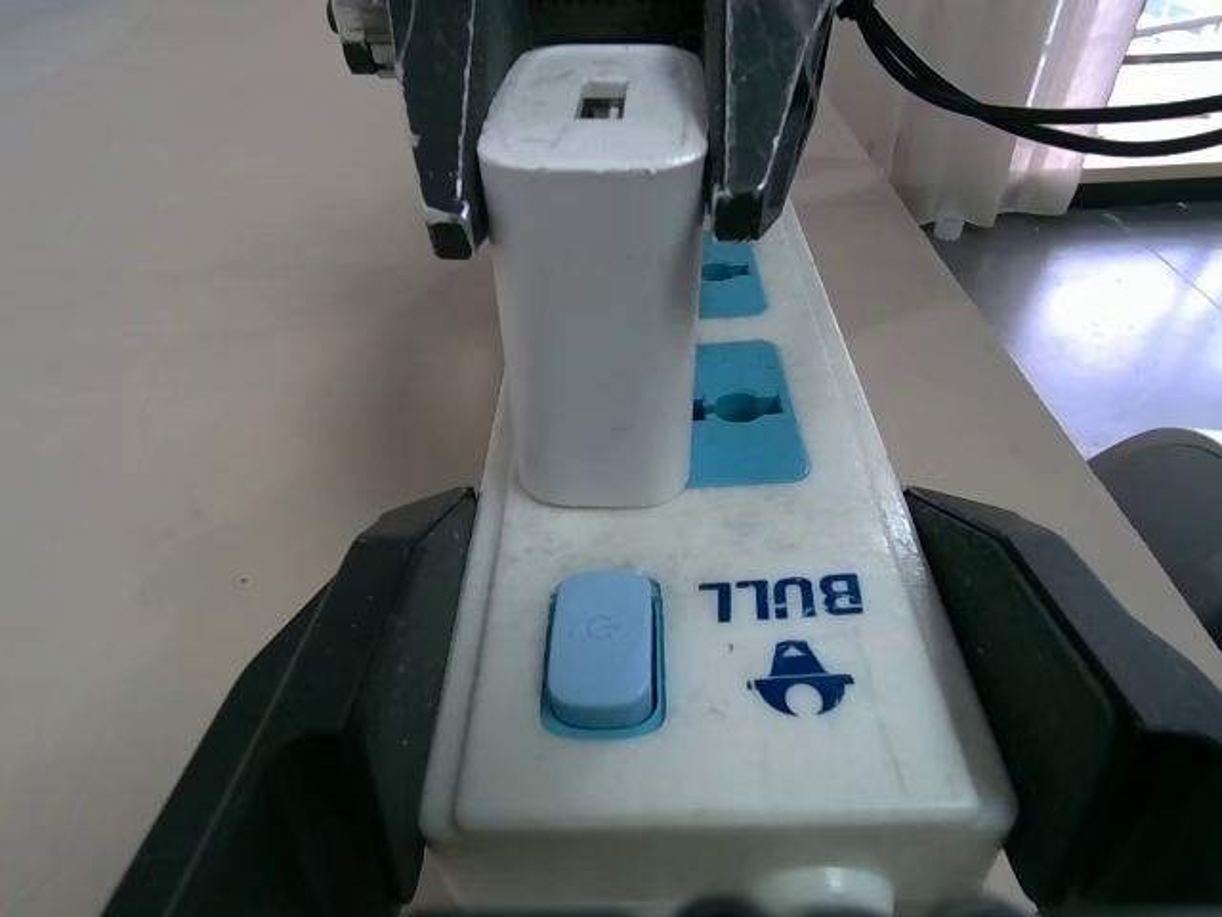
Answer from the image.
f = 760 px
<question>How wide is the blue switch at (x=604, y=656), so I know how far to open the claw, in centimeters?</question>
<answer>1.1</answer>
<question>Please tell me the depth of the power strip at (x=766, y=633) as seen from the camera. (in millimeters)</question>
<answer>76</answer>
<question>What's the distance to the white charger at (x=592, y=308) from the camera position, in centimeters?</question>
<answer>7.3</answer>
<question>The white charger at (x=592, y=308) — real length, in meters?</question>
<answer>0.054</answer>
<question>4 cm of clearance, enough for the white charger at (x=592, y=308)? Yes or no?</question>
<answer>Yes.</answer>
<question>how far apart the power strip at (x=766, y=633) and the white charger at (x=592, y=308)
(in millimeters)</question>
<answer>37</answer>
